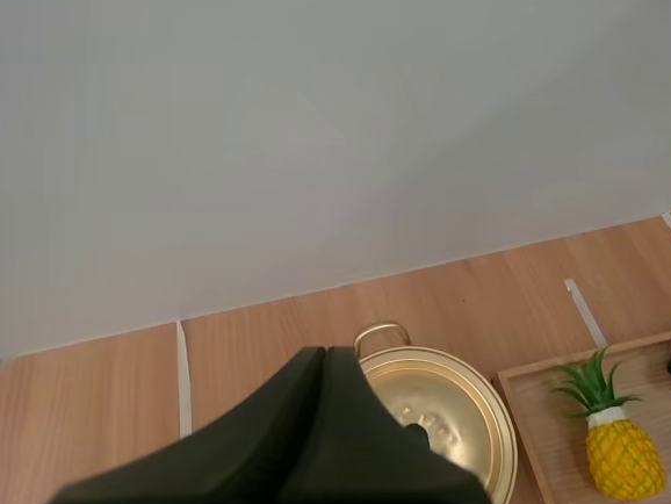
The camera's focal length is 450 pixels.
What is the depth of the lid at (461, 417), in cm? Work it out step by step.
Actual size ≈ 14.6 cm
Edge pixels: (386, 350), (516, 467)
Apparent size = √((516 - 386)² + (467 - 350)²) = 175 px
Distance = focal length · actual size / apparent size = 450 · 14.6 / 175 = 37.5 cm
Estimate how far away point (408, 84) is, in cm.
31.1
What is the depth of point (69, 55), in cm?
23.8
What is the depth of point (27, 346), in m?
0.49
